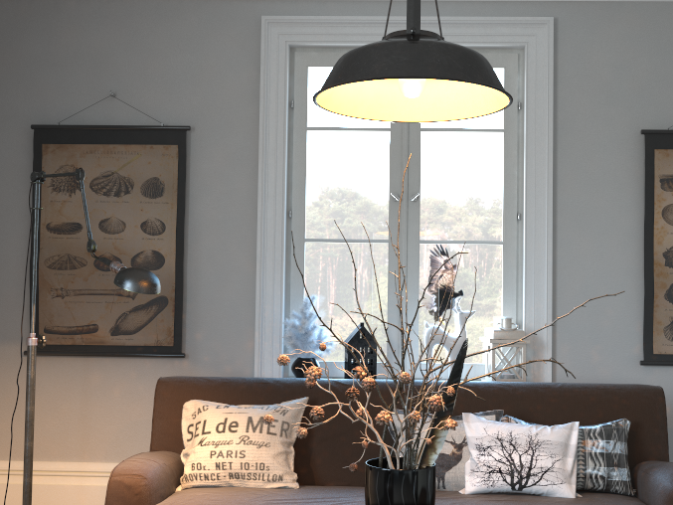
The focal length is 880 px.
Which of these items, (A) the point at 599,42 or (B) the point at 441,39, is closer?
(B) the point at 441,39

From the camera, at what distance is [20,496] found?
4339 millimetres

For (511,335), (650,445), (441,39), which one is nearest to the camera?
(441,39)

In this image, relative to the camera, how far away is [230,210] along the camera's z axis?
438cm

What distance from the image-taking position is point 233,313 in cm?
435

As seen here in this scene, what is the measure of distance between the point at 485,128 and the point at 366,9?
0.84 metres

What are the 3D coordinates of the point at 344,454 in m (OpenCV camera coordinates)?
(0.03, 0.83, 3.62)

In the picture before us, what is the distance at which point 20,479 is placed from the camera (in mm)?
4361

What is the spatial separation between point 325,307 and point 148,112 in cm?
131

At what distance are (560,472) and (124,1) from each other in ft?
10.1

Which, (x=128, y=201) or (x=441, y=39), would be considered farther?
(x=128, y=201)

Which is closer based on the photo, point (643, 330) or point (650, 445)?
point (650, 445)

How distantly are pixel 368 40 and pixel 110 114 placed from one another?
1333 millimetres

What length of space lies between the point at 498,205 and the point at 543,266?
1.24 ft

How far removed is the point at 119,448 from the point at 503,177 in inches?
90.8

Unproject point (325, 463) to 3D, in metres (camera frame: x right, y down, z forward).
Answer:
(-0.04, 0.87, 3.61)

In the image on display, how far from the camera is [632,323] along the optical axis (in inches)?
165

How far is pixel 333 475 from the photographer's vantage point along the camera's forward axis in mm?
3603

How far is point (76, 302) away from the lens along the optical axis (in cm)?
438

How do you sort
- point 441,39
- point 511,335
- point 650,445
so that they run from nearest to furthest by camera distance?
point 441,39, point 650,445, point 511,335

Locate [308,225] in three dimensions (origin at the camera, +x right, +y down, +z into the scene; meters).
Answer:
(-0.14, -0.14, 4.39)

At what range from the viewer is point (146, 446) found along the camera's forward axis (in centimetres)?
435

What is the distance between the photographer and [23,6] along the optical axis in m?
4.52
